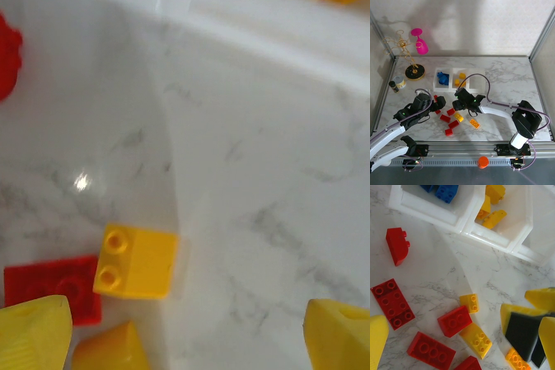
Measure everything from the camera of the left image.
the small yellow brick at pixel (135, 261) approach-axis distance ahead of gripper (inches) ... 2
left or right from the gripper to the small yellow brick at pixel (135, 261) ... left
